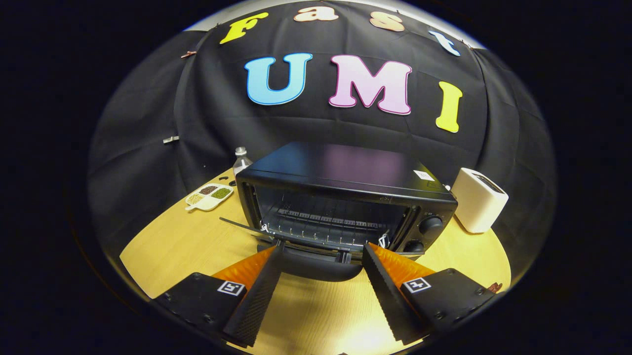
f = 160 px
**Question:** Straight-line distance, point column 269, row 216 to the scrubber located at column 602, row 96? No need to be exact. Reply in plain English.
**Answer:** No scrubber in view, so I can't say.

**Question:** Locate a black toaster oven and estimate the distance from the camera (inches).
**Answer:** column 340, row 172, 9 inches

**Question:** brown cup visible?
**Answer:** no

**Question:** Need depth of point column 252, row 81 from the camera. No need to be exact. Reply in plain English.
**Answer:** Point column 252, row 81 is at a depth of 22 inches.

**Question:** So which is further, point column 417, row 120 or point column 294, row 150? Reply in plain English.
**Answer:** Between point column 417, row 120 and point column 294, row 150, the one lying at greater depth is point column 417, row 120.

